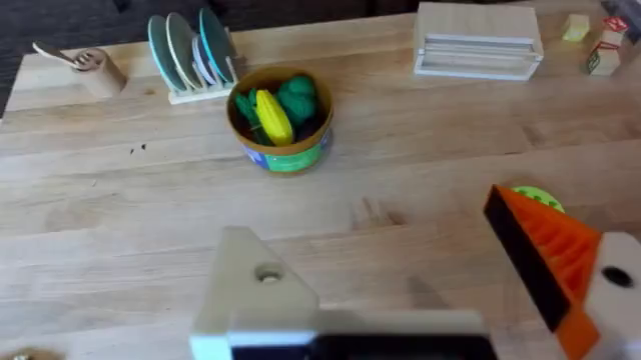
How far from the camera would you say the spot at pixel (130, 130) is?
58.9 cm
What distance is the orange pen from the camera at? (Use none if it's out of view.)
none
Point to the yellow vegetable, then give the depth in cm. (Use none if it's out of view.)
(272, 115), 46.4 cm
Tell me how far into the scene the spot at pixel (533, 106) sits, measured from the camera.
57.2 cm
